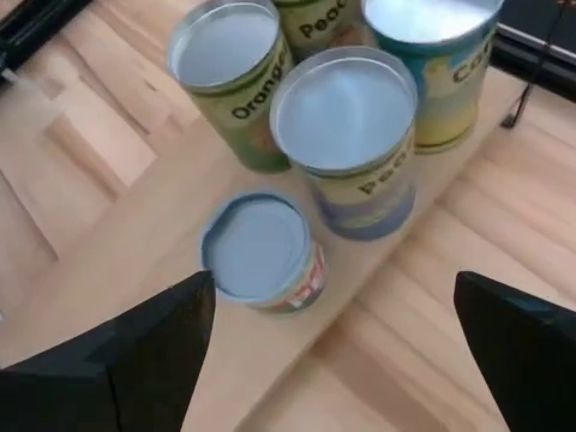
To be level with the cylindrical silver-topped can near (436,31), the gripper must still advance 4 in.
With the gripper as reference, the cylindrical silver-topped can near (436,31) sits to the right.
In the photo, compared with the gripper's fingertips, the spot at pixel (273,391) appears lower.
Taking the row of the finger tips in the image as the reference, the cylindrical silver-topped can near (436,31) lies above it.
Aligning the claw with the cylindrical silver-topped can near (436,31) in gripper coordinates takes 2 in right and 3 in up.
